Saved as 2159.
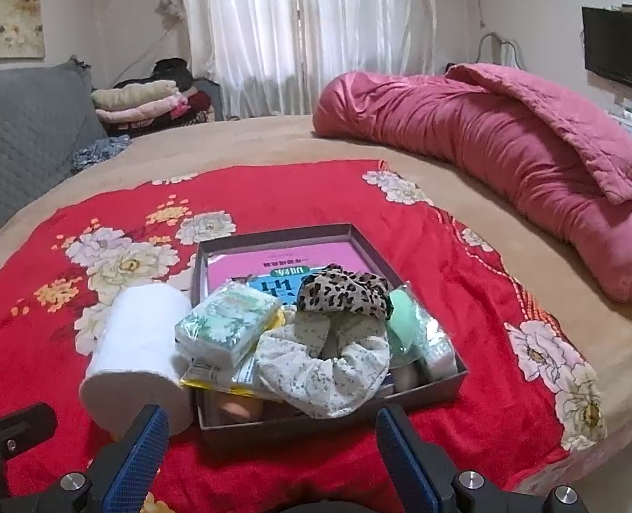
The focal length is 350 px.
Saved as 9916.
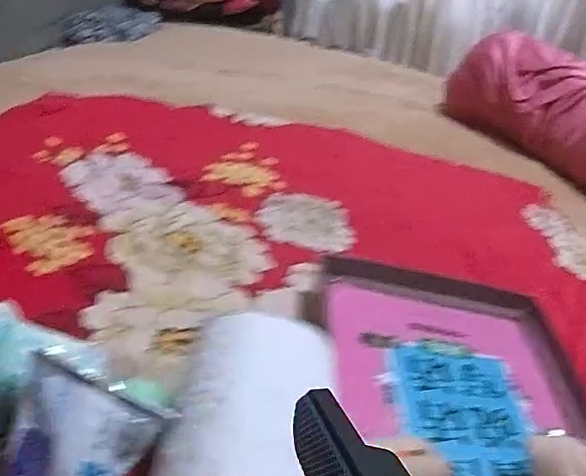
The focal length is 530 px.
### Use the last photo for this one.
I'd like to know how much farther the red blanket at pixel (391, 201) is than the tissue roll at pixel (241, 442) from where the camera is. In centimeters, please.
Around 46.8 cm, I think.

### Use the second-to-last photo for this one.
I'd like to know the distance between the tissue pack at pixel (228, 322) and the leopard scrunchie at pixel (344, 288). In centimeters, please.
8.7 cm or so.

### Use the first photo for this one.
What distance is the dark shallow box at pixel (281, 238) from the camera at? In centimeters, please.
About 50.2 cm.

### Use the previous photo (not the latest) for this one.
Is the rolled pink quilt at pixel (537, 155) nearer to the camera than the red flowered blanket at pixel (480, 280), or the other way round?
The red flowered blanket.

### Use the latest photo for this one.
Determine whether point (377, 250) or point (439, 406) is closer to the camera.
Going with point (439, 406).

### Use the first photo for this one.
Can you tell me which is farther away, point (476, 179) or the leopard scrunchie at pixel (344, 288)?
Point (476, 179).

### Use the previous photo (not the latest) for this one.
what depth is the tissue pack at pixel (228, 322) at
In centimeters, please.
I'd say 24.6 cm.

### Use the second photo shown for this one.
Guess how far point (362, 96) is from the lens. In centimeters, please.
123.2 cm, roughly.

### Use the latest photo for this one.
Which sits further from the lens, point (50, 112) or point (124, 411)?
Point (50, 112) is further away.

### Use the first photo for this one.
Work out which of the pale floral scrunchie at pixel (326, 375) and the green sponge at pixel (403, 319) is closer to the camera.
The pale floral scrunchie is closest.

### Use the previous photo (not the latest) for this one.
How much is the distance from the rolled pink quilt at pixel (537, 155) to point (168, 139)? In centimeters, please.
Roughly 145.3 cm.

